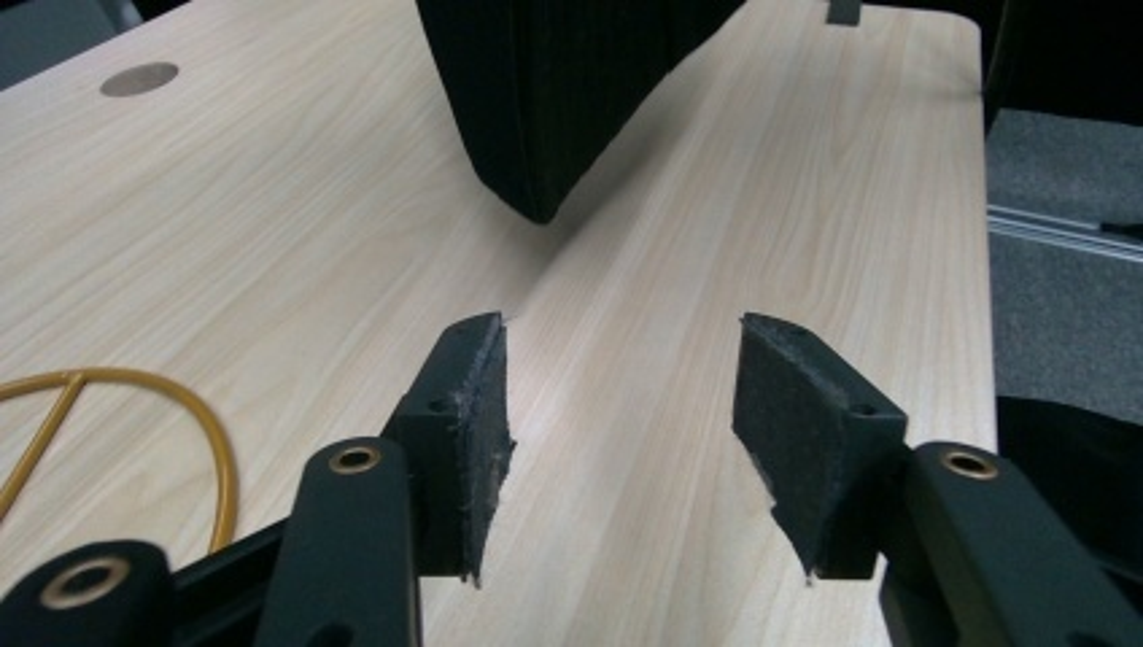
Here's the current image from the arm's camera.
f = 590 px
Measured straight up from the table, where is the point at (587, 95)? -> 0.068 metres
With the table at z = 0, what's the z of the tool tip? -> 0.084 metres
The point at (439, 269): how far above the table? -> 0.000 metres
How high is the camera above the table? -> 0.175 metres
